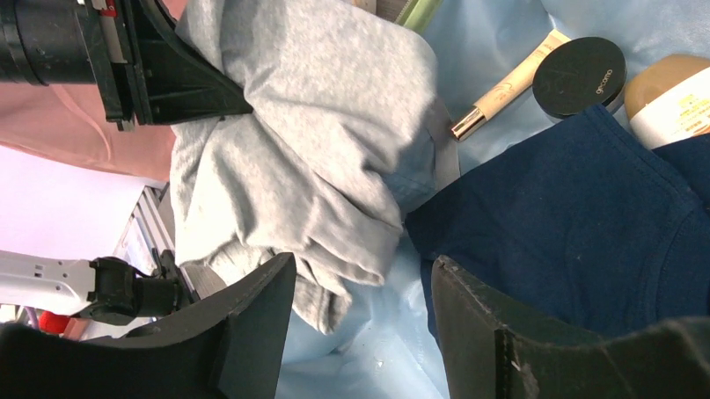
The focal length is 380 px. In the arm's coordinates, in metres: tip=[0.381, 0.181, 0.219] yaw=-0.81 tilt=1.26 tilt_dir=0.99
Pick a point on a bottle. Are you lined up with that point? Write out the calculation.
Bottle: pixel (684, 97)
Spot straight below the gripper: (502, 297)
Gap right in the image ≈ 0.133 m
Gap up in the image ≈ 0.115 m
Image right, in the arm's axes = (cos(yaw), sin(yaw)) = (cos(-0.81), sin(-0.81)) = (0.689, -0.724)
Image up, in the arm's axes = (-sin(yaw), cos(yaw)) = (0.724, 0.689)
Move = gap right × image right + gap up × image up = 0.133 × (0.689, -0.724) + 0.115 × (0.724, 0.689) = (0.175, -0.017) m
Target = tip + move = (0.381, 0.181) + (0.175, -0.017) = (0.556, 0.164) m
Length of the move = √(0.175² + (-0.017)²) = 0.176 m
Lined up (within 0.02 m)? 0.176 ≥ 0.02, so no
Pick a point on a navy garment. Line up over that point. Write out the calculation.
Navy garment: pixel (574, 221)
Spot straight below the gripper: (502, 297)
Gap right in the image ≈ 0.059 m
Gap up in the image ≈ 0.045 m
Image right, in the arm's axes = (cos(yaw), sin(yaw)) = (cos(-0.81), sin(-0.81)) = (0.689, -0.724)
Image up, in the arm's axes = (-sin(yaw), cos(yaw)) = (0.724, 0.689)
Move = gap right × image right + gap up × image up = 0.059 × (0.689, -0.724) + 0.045 × (0.724, 0.689) = (0.073, -0.012) m
Target = tip + move = (0.381, 0.181) + (0.073, -0.012) = (0.454, 0.169) m
Length of the move = √(0.073² + (-0.012)²) = 0.074 m
Lined up before moving (within 0.02 m)? 0.074 ≥ 0.02, so no
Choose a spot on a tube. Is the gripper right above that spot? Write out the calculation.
Tube: pixel (508, 88)
Spot straight below the gripper: (502, 297)
Gap right in the image ≈ 0.028 m
Gap up in the image ≈ 0.165 m
Image right, in the arm's axes = (cos(yaw), sin(yaw)) = (cos(-0.81), sin(-0.81)) = (0.689, -0.724)
Image up, in the arm's axes = (-sin(yaw), cos(yaw)) = (0.724, 0.689)
Move = gap right × image right + gap up × image up = 0.028 × (0.689, -0.724) + 0.165 × (0.724, 0.689) = (0.139, 0.093) m
Target = tip + move = (0.381, 0.181) + (0.139, 0.093) = (0.520, 0.274) m
Length of the move = √(0.139² + 0.093²) = 0.167 m
Lined up (within 0.02 m)? 0.167 ≥ 0.02, so no
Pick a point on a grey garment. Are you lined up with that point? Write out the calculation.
Grey garment: pixel (281, 191)
Spot straight below the gripper: (502, 297)
Gap right in the image ≈ -0.100 m
Gap up in the image ≈ 0.066 m
Image right, in the arm's axes = (cos(yaw), sin(yaw)) = (cos(-0.81), sin(-0.81)) = (0.689, -0.724)
Image up, in the arm's axes = (-sin(yaw), cos(yaw)) = (0.724, 0.689)
Move = gap right × image right + gap up × image up = -0.100 × (0.689, -0.724) + 0.066 × (0.724, 0.689) = (-0.021, 0.118) m
Target = tip + move = (0.381, 0.181) + (-0.021, 0.118) = (0.360, 0.299) m
Length of the move = √((-0.021)² + 0.118²) = 0.120 m
Lined up (within 0.02 m)? 0.120 ≥ 0.02, so no
